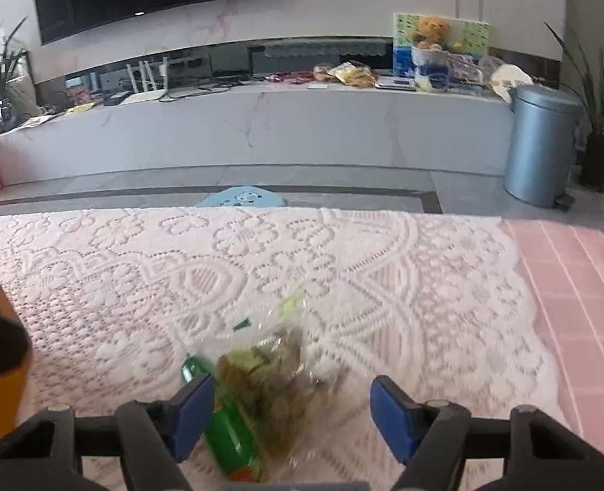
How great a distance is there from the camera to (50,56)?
65.17 inches

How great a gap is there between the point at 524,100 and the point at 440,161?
1.392 ft

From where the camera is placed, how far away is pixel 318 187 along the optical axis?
55.63 inches

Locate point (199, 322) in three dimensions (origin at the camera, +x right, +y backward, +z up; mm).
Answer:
(-70, -264, -51)

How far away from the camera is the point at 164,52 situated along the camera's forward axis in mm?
1626

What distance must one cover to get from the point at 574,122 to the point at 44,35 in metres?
2.292

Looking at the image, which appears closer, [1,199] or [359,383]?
[359,383]

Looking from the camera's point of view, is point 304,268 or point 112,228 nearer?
point 304,268

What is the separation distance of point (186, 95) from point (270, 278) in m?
1.441

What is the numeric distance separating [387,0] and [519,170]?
33.02 inches

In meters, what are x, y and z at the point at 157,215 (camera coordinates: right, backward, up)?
(-0.150, -0.407, 0.034)

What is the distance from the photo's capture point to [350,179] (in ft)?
4.763

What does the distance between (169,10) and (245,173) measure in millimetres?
847

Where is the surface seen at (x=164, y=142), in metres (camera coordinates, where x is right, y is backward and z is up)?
(-0.573, -1.605, 0.441)

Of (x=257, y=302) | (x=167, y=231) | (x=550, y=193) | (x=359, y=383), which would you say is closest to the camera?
(x=359, y=383)

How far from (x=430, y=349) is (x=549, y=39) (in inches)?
69.25

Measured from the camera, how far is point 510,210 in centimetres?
123.8

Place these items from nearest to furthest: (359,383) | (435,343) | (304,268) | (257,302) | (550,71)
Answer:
(359,383) → (435,343) → (257,302) → (304,268) → (550,71)

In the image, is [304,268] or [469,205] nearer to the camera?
[304,268]

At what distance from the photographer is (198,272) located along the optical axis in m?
0.315

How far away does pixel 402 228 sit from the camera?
356mm

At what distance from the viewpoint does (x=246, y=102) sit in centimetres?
147.7

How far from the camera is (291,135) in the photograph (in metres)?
1.528
